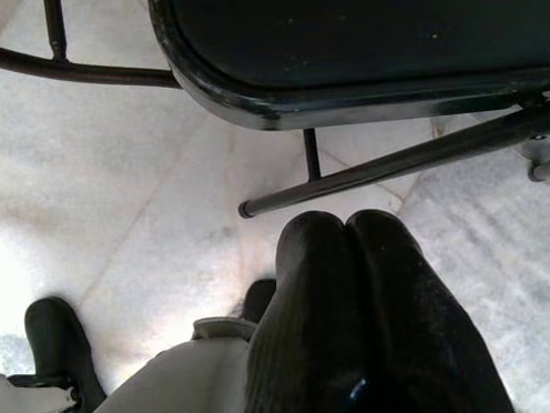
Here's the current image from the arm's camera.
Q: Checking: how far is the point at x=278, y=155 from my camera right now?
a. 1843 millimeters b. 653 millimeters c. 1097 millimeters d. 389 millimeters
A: b.
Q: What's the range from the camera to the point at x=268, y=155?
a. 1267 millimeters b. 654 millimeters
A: b.
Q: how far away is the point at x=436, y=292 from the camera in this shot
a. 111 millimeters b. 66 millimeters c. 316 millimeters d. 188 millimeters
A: b.
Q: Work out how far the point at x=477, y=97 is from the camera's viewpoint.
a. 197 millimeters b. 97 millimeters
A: a.
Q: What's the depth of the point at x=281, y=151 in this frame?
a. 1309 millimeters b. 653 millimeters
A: b.
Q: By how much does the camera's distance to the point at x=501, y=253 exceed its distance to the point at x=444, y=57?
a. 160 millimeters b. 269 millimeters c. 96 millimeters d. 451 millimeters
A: d.
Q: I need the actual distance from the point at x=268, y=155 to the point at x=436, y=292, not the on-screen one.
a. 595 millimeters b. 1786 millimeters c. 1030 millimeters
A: a.
